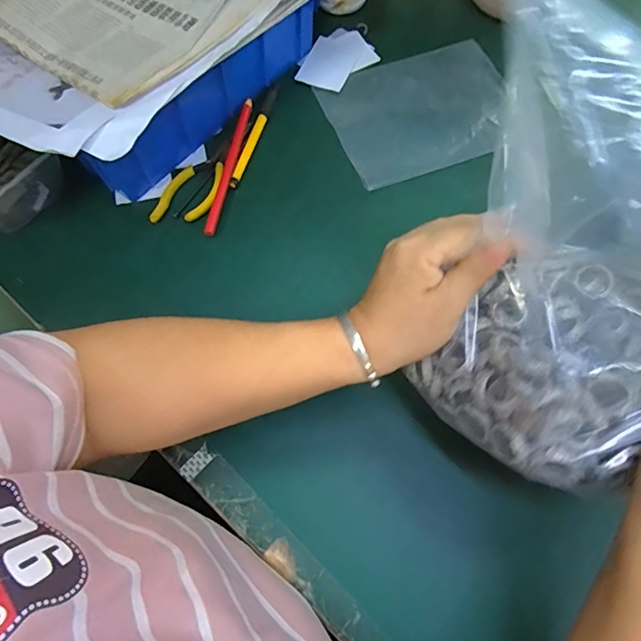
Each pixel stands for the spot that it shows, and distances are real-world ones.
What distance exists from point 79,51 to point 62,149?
10.5 centimetres

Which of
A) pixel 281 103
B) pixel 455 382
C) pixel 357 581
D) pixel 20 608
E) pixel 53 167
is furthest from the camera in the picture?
pixel 281 103

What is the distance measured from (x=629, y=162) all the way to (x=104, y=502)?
0.30 meters

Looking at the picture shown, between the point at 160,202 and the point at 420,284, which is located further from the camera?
the point at 160,202

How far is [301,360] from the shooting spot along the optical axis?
275 mm

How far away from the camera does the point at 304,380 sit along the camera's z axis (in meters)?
0.28

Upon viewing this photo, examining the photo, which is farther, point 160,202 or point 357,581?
point 160,202

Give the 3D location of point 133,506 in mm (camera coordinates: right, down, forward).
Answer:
(-107, 107, 258)

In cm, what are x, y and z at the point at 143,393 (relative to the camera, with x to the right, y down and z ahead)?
(-10.0, 4.1, 25.5)

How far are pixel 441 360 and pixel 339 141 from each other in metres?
0.27

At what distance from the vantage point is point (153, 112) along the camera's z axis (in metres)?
0.34

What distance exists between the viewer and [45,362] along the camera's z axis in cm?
23.6

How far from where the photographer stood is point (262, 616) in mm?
261

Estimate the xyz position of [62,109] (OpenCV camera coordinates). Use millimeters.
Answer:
(-197, -161, 344)

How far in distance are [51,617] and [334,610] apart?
0.678 feet

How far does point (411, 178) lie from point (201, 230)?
210 millimetres

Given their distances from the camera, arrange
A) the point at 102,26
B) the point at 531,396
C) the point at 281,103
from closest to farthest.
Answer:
the point at 531,396 < the point at 102,26 < the point at 281,103

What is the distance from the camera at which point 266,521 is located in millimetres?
330

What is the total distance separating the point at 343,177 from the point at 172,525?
338 mm

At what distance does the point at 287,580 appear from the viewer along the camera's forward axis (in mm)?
318

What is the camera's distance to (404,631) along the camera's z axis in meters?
0.31

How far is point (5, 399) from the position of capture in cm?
20.3
